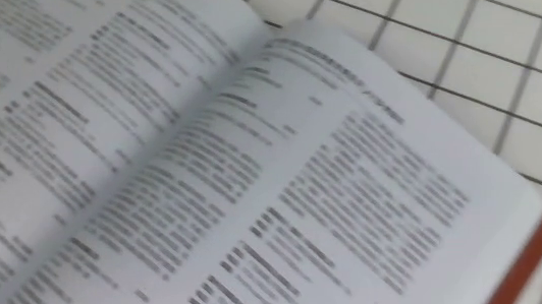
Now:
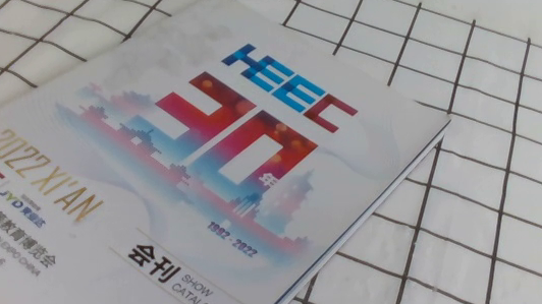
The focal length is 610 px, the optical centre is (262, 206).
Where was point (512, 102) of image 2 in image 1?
out of view
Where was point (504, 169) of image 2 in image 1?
out of view
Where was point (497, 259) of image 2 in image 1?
out of view
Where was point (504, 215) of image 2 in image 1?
out of view
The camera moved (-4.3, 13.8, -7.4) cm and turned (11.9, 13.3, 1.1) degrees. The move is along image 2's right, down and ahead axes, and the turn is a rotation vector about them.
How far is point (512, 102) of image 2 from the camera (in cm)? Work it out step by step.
In image 1: out of view, so can't triangulate
Estimated depth ≈ 47.8 cm
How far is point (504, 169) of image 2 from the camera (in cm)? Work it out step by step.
In image 1: out of view, so can't triangulate
Estimated depth ≈ 42.9 cm
